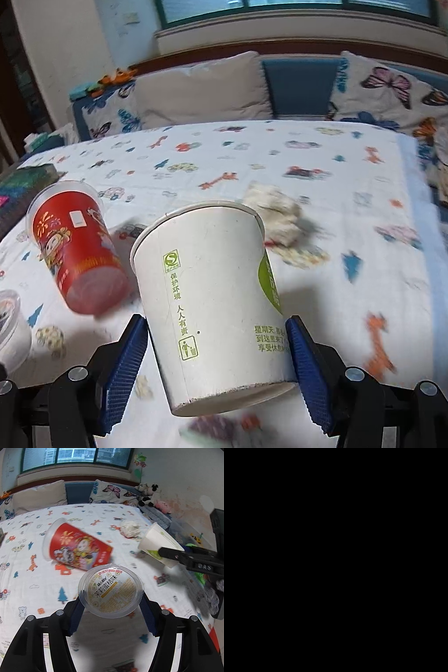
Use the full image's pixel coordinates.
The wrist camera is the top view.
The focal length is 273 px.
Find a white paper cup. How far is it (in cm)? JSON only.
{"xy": [213, 305], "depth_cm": 9.8}
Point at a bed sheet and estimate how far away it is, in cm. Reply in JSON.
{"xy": [345, 195], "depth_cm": 26.9}
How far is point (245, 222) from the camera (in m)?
0.125
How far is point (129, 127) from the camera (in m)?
1.217
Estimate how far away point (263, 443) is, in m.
0.129
